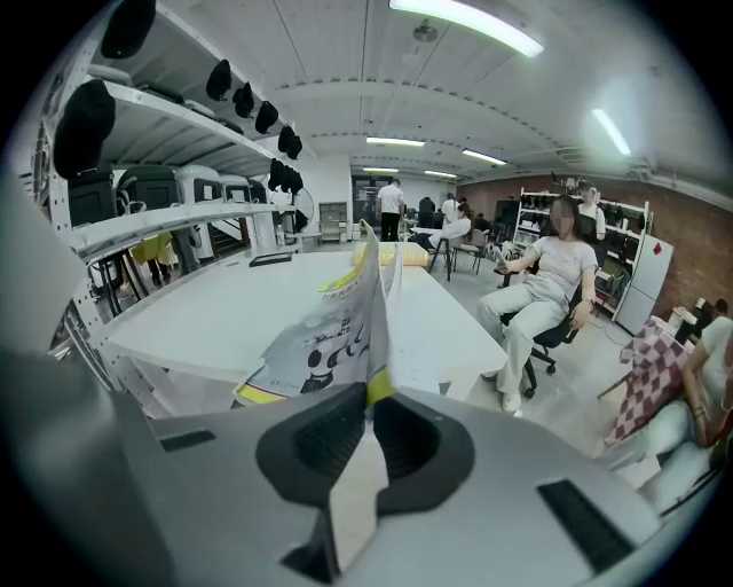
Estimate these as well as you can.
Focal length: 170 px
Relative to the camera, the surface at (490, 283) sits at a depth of 2.397 m.
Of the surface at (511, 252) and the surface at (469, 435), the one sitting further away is the surface at (511, 252).
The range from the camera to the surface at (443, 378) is 0.181 m.
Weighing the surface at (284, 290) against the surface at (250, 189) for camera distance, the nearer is the surface at (284, 290).
